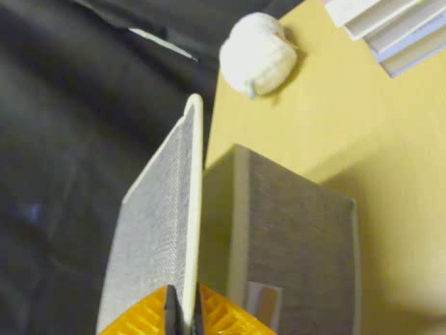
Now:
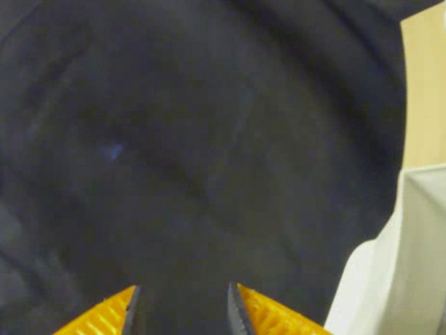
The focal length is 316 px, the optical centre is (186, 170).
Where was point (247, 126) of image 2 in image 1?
[74, 186]
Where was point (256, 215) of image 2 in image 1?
[92, 253]
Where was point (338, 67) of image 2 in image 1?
[159, 124]
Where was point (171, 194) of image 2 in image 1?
[23, 242]
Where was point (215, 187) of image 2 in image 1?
[55, 234]
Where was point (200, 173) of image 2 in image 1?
[42, 225]
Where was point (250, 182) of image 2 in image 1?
[83, 228]
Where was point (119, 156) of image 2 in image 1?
out of view
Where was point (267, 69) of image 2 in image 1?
[89, 139]
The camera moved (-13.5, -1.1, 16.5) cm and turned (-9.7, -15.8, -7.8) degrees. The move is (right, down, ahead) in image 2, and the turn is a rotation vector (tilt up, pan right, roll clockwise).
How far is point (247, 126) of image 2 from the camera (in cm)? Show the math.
Match in image 1: (74, 186)
Lens distortion: too large to triangulate
Estimated depth ≈ 45.9 cm
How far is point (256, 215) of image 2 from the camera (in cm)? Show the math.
Match in image 1: (92, 253)
Lens distortion: too large to triangulate
Estimated depth ≈ 45.7 cm
